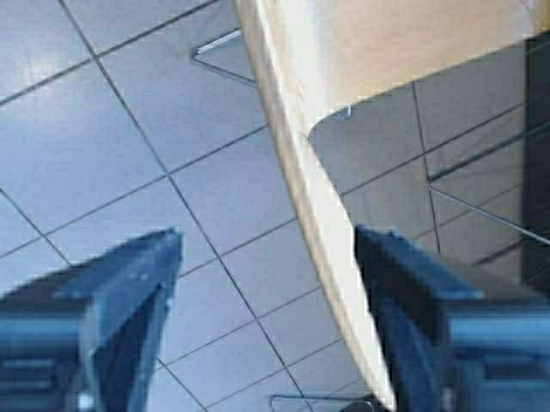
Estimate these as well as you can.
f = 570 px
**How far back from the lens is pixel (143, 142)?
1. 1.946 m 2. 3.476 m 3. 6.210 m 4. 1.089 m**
4. 1.089 m

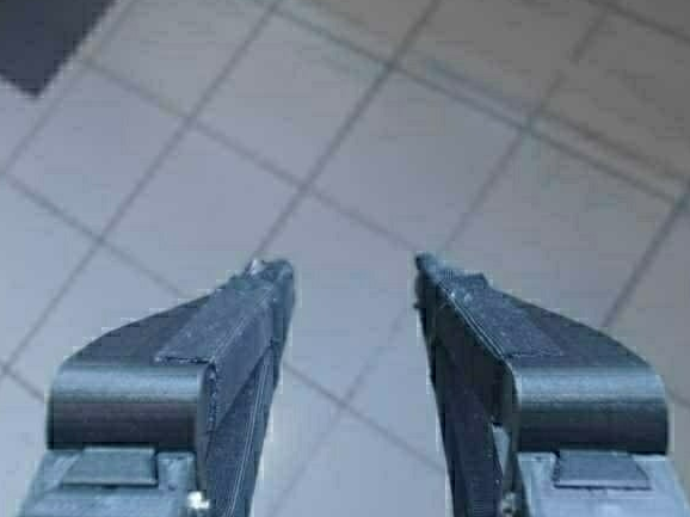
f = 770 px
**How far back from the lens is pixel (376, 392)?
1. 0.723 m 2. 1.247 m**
2. 1.247 m

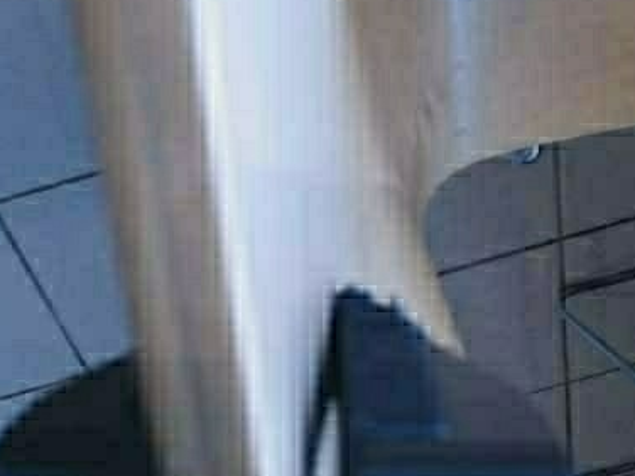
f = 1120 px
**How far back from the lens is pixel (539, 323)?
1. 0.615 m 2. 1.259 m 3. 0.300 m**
2. 1.259 m

